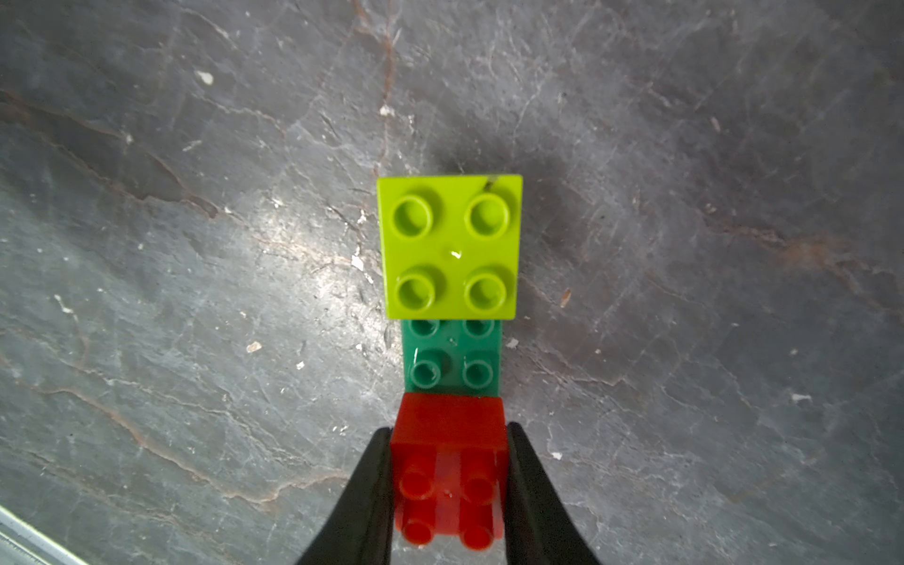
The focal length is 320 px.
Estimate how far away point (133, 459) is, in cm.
14.2
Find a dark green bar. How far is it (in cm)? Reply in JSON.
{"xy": [452, 357], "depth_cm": 9.4}
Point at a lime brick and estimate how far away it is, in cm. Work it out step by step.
Position in the image: (449, 244)
Edge pixels: (449, 175), (449, 319)
Span in pixels = 319 − 175 = 144 px
Physical span ≈ 3.3 cm
Distance = focal length × physical span / span in pixels = 320 × 3.3 / 144 = 7.3 cm
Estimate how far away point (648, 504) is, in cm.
13.9
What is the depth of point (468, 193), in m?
0.075
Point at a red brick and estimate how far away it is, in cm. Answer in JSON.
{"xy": [447, 425], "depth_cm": 8.6}
